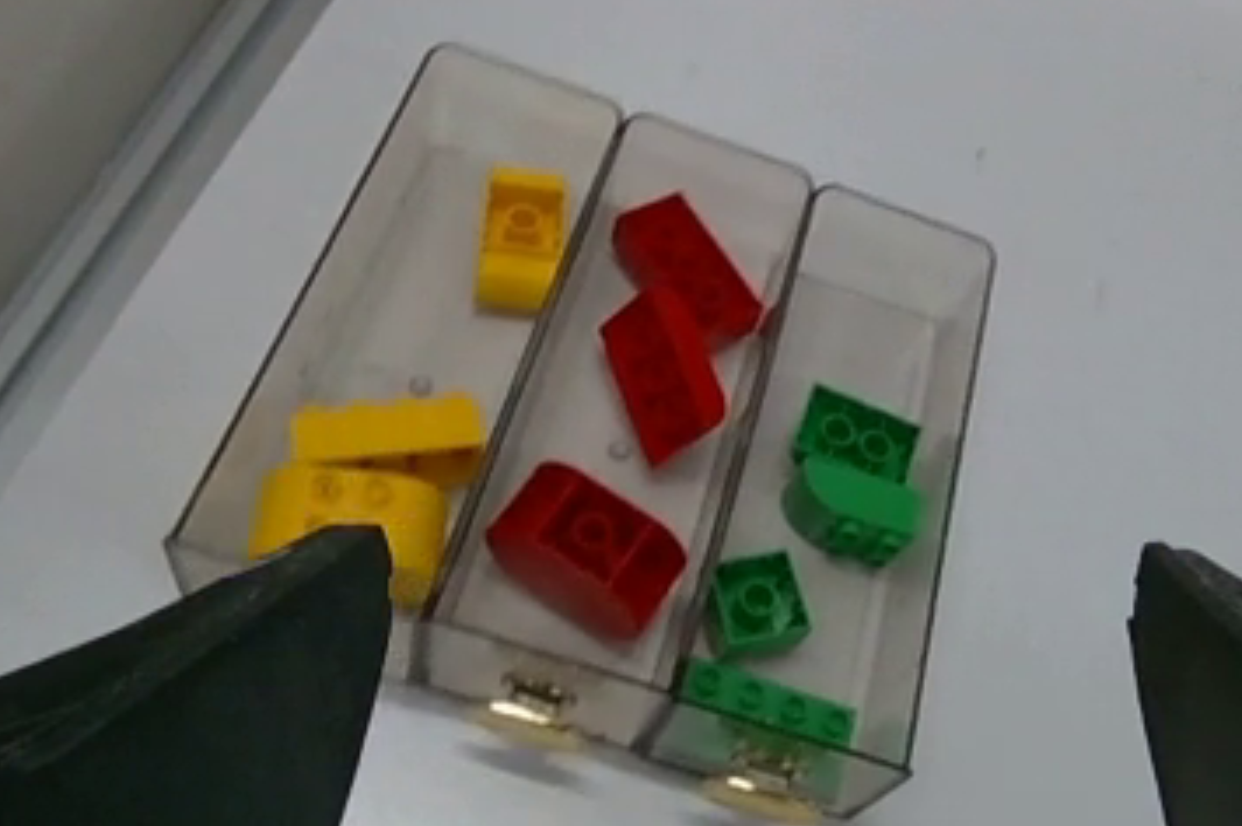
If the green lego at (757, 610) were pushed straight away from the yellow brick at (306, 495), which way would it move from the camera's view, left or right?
right
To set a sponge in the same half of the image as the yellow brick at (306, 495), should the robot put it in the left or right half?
left
